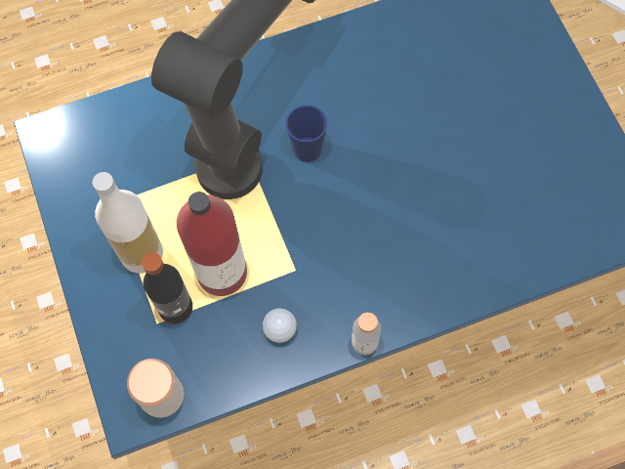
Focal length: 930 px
> From where this photo was taken, how far away is the surface at <197, 235>? (in m)
1.37 metres
> Could you figure out which of the cup near <306, 129> and the can near <155, 388> is farther away?
The cup
> What distance is there between the can near <155, 388> and the surface at <148, 370>? (in m)
0.03 metres
> What distance is the ball near <279, 325> from the camera at? (in m)
1.53 metres
